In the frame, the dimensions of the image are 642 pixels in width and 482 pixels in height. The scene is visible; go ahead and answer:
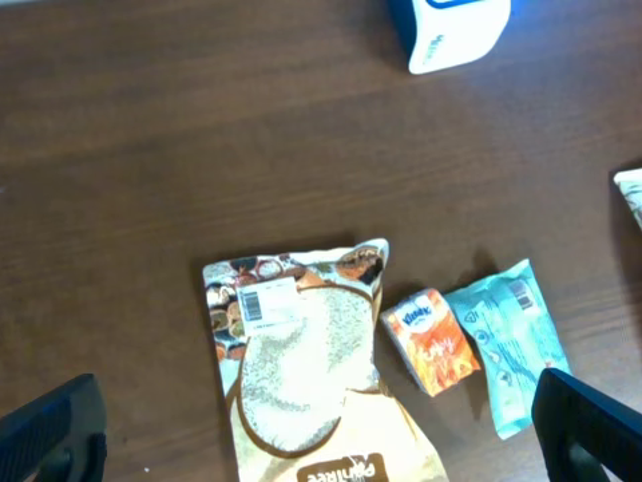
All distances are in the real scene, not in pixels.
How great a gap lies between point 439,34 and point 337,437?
1.128ft

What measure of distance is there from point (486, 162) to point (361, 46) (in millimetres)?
164

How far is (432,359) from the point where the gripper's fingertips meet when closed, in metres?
0.27

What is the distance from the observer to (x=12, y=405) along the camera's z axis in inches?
13.24

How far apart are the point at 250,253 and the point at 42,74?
0.810ft

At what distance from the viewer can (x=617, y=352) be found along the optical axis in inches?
15.47

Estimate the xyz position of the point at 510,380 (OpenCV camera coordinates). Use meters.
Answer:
(0.151, 0.112, 0.345)

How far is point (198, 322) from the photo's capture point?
1.185 feet

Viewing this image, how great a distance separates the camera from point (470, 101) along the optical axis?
42.1cm

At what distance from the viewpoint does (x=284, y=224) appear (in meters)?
0.38

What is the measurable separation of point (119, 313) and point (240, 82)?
23.0cm

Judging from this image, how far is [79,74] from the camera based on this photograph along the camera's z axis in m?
0.39

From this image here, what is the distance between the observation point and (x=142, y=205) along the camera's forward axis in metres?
0.37

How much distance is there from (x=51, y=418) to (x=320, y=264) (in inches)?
11.33

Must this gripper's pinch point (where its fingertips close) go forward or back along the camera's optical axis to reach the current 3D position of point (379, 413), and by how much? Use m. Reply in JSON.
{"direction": "forward", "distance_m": 0.242}

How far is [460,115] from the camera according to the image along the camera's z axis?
1.369ft

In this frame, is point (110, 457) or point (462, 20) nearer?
point (110, 457)

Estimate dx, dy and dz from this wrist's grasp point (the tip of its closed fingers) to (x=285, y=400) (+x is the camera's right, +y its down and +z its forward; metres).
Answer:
(-0.027, 0.094, 0.251)

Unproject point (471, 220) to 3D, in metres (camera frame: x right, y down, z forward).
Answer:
(0.139, -0.019, 0.400)

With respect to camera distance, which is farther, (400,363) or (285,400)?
(400,363)

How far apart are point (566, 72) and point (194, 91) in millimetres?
369

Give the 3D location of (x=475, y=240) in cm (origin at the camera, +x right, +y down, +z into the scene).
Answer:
(14.1, -0.1, 39.7)

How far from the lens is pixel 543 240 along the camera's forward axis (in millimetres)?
404

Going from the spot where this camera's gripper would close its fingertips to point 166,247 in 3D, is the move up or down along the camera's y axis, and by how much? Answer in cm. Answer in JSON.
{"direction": "up", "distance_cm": 2.9}

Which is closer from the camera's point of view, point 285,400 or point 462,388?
point 285,400
